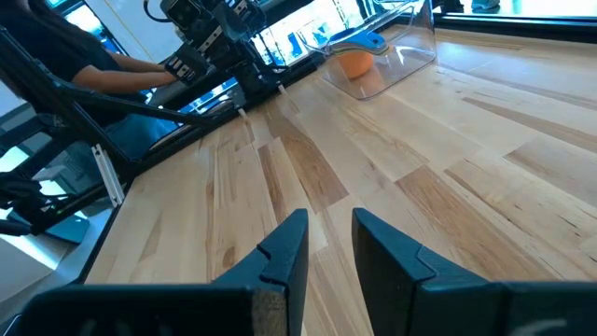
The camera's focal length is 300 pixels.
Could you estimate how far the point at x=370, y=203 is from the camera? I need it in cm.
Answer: 31
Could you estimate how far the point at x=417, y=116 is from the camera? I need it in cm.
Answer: 39
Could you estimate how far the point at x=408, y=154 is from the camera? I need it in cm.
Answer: 34
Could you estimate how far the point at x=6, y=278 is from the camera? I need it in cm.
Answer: 248
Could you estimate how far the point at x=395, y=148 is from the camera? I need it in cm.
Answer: 36
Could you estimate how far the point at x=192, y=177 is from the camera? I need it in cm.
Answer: 57
